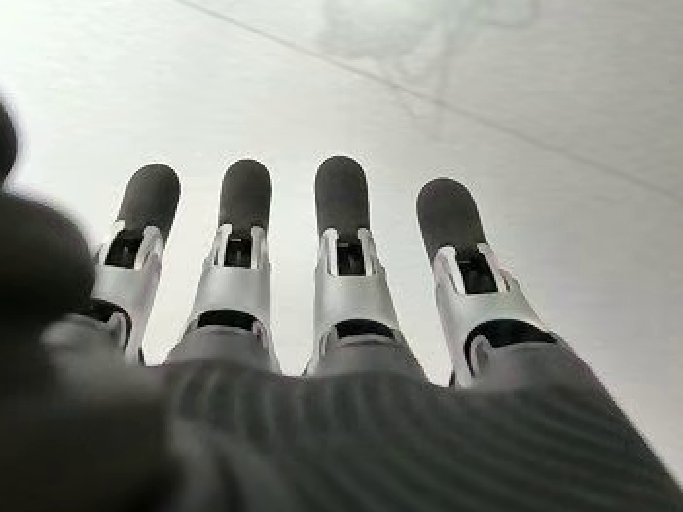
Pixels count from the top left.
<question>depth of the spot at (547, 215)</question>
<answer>~631mm</answer>
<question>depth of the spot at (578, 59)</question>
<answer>~540mm</answer>
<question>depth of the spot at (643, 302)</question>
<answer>~671mm</answer>
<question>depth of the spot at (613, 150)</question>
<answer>~581mm</answer>
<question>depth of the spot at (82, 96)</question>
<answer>~616mm</answer>
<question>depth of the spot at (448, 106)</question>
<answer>~581mm</answer>
